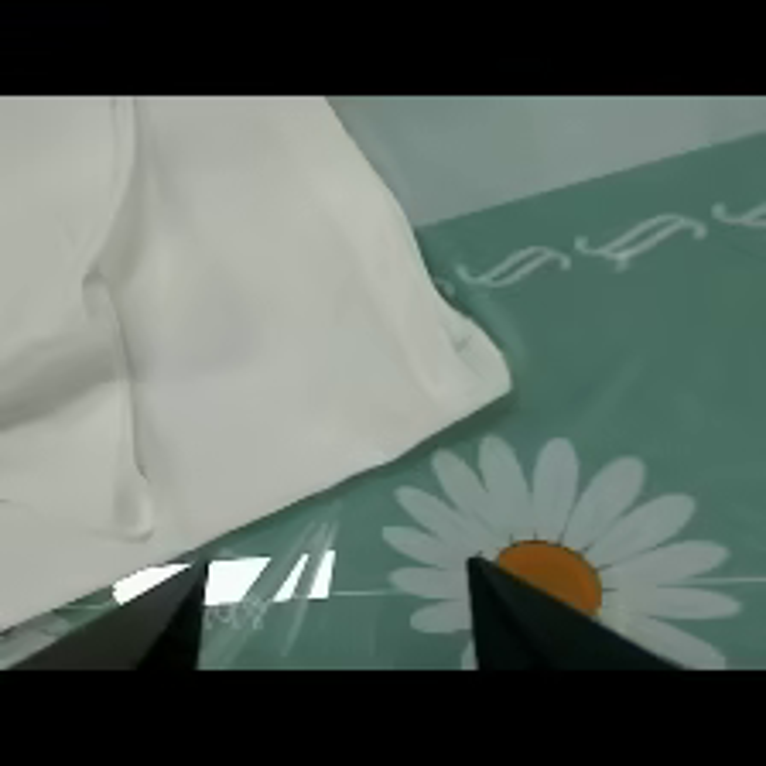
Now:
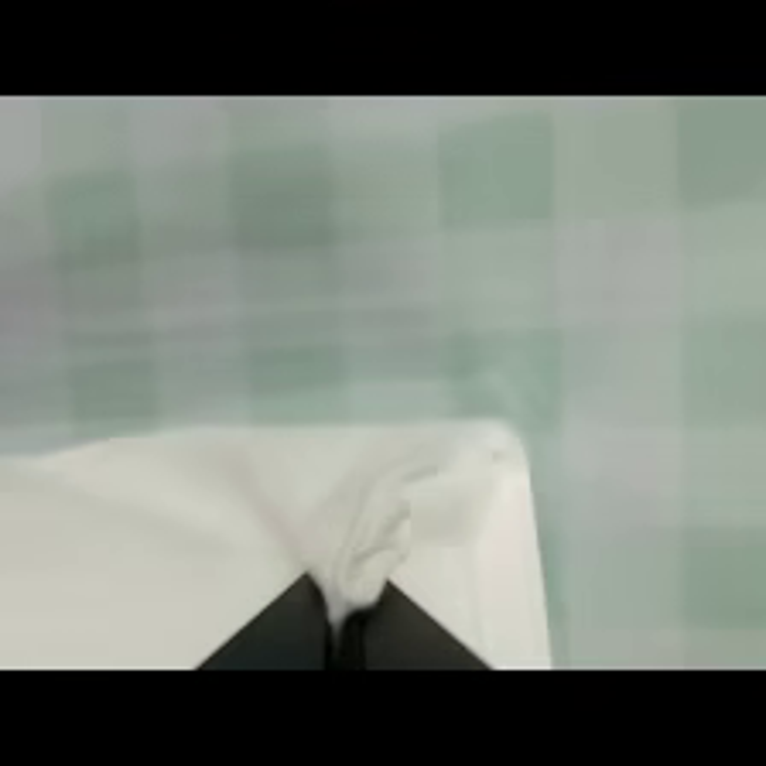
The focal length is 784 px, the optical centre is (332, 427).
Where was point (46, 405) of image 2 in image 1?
out of view
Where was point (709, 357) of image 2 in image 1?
out of view
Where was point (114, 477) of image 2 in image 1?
out of view
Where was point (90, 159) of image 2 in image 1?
out of view
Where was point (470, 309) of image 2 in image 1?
out of view
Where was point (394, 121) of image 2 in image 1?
out of view
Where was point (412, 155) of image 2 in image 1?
out of view
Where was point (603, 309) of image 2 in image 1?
out of view
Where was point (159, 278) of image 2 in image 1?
out of view
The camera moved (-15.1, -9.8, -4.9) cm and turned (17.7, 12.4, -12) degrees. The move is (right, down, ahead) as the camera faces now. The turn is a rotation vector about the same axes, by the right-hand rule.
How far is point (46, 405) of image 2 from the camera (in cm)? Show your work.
Same point in image 1: out of view, so can't triangulate
Estimated depth ≈ 33.5 cm
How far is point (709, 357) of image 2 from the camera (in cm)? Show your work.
Same point in image 1: out of view, so can't triangulate
Estimated depth ≈ 27.5 cm
